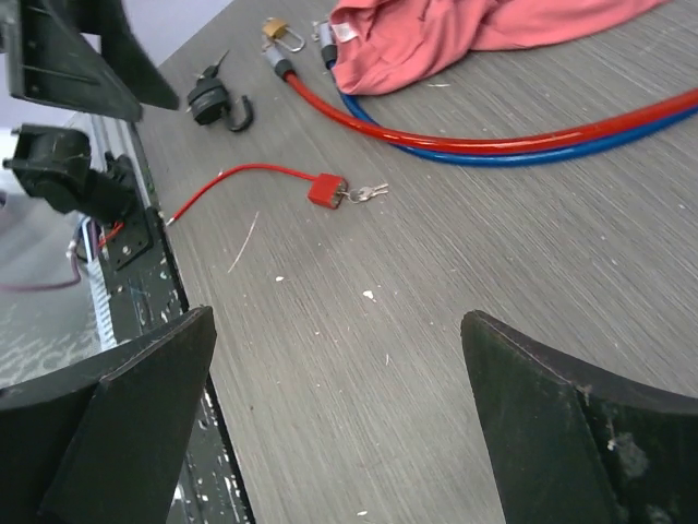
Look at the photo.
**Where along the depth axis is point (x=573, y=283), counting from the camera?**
33.7 centimeters

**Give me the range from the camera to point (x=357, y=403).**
37.7 centimeters

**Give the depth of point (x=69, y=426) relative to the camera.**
7.2 centimeters

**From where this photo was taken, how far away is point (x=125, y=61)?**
40.1 centimeters

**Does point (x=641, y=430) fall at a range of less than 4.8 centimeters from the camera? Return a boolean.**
False

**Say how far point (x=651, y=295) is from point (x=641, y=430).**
31.1 centimeters

